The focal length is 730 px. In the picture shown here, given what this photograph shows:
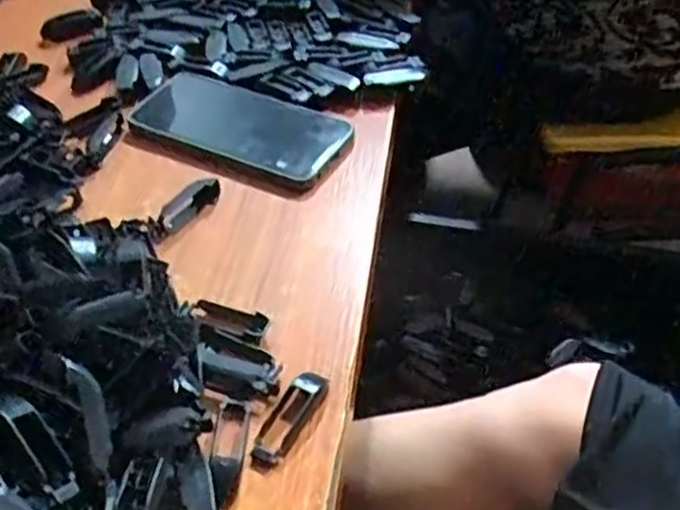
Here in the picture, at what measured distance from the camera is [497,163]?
1117mm

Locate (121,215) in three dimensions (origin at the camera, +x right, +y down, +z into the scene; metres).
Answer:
(-0.149, -0.027, 0.499)

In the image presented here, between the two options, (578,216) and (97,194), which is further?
(578,216)

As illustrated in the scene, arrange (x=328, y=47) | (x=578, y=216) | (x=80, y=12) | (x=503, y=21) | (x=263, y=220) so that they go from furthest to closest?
(x=578, y=216) > (x=503, y=21) > (x=80, y=12) > (x=328, y=47) > (x=263, y=220)

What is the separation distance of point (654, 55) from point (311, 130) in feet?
1.525

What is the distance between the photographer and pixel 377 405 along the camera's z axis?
83.6 centimetres

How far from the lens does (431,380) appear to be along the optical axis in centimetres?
82.8

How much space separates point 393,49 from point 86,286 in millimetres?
349

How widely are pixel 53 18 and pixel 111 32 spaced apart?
0.071 metres

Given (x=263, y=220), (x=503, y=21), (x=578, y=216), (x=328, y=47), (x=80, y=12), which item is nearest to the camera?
(x=263, y=220)

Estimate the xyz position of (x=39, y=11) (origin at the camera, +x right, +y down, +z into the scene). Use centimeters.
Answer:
(-28.4, -23.1, 69.0)

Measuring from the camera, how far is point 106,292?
0.364 m

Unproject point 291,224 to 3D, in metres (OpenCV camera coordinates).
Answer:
(-0.033, -0.020, 0.488)

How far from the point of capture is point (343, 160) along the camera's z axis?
1.709 feet

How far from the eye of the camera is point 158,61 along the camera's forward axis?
59.7 cm

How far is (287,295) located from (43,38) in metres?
0.392

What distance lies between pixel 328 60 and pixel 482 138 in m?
0.515

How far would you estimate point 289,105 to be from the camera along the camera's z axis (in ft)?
1.828

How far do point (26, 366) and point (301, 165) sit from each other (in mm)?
242

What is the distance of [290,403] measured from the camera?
0.376 metres

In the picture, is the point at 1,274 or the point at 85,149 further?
the point at 85,149

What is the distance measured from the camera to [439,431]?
19.25 inches

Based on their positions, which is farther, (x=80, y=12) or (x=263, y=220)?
(x=80, y=12)
